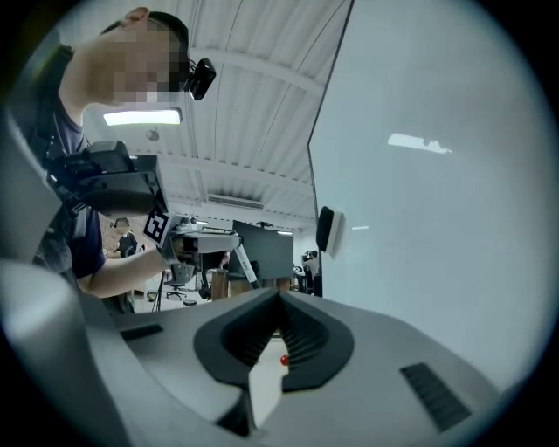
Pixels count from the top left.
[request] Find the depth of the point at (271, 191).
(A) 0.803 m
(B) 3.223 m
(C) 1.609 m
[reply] B
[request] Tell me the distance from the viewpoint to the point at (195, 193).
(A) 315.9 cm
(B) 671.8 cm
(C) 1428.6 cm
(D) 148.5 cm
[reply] A
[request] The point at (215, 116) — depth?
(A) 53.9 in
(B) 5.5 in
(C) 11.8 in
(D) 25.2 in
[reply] A
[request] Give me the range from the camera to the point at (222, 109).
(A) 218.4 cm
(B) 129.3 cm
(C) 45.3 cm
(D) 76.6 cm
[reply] B
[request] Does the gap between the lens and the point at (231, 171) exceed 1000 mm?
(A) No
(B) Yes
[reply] B
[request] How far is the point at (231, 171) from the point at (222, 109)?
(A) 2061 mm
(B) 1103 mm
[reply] B
